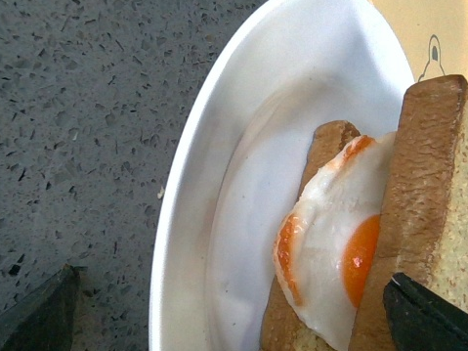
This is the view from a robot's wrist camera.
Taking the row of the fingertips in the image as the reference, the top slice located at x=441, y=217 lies above it.
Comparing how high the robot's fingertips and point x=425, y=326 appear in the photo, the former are higher.
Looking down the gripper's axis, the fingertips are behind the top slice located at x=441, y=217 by 2.0 centimeters.
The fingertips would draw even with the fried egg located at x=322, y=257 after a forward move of 3.3 centimeters.
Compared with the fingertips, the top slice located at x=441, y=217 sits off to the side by 6.5 centimeters right.
